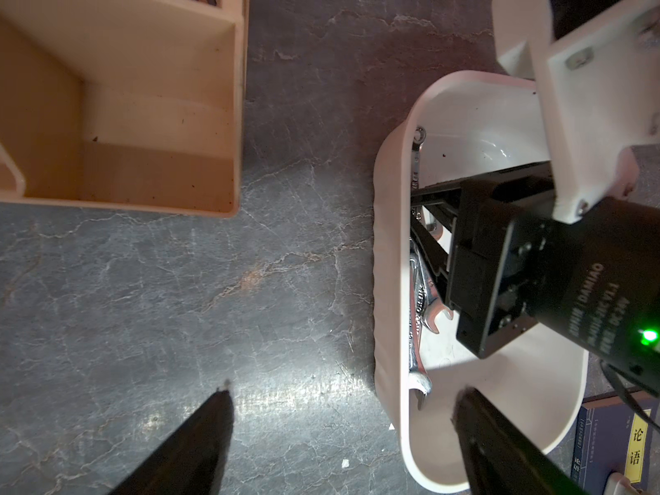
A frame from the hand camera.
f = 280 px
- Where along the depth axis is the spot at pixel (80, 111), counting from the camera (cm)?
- 15.4 cm.
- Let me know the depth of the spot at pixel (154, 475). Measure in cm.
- 6.4 cm.
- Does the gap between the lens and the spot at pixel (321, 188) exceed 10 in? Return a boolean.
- False
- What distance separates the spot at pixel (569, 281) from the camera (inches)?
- 4.0 in.
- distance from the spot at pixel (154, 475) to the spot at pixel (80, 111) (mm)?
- 173 mm.
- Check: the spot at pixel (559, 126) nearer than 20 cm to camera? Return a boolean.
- True
